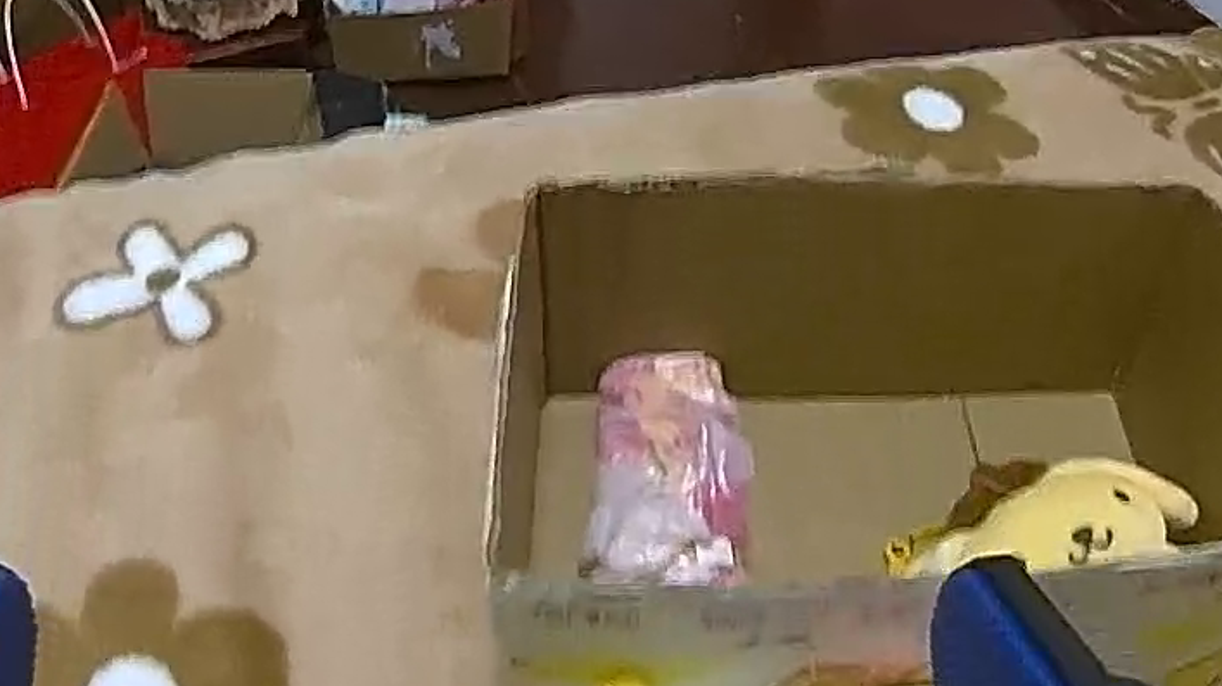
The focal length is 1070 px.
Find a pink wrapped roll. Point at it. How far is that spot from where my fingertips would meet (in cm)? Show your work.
Where the fingertips would meet: at (485, 536), depth ~ 13.1 cm
Pink wrapped roll: at (666, 463), depth ~ 34.4 cm
Forward = object depth - fingertip depth = 34.4 - 13.1 = 21.3 cm
Right of the fingertips ~ 5.9 cm
Down from the fingertips ~ 3.3 cm
Total distance = sqrt(forward**2 + right**2 + down**2) = sqrt(21.3**2 + 5.9**2 + 3.3**2) = 22.3 cm
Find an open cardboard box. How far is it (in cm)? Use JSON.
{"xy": [865, 636], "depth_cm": 24.4}
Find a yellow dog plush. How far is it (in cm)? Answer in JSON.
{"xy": [1072, 515], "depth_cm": 29.9}
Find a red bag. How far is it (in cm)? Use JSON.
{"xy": [35, 135], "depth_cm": 88.8}
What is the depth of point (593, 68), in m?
1.503
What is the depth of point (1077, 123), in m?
0.532
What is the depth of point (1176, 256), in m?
0.330
